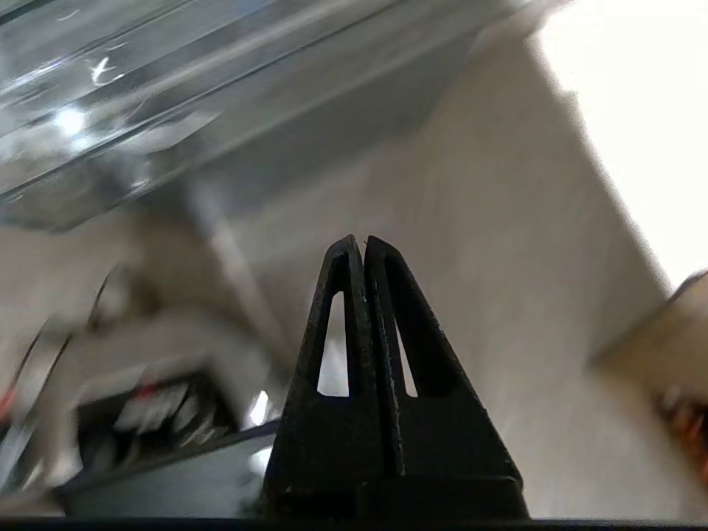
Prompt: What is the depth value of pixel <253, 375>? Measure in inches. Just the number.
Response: 34.7

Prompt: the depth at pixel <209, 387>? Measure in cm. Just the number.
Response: 84.0

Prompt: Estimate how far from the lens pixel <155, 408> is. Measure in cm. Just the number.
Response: 82.4

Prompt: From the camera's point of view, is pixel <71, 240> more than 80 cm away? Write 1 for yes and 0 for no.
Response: 1

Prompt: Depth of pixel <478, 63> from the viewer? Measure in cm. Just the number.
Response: 107.9

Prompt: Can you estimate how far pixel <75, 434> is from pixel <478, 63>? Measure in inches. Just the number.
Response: 44.0

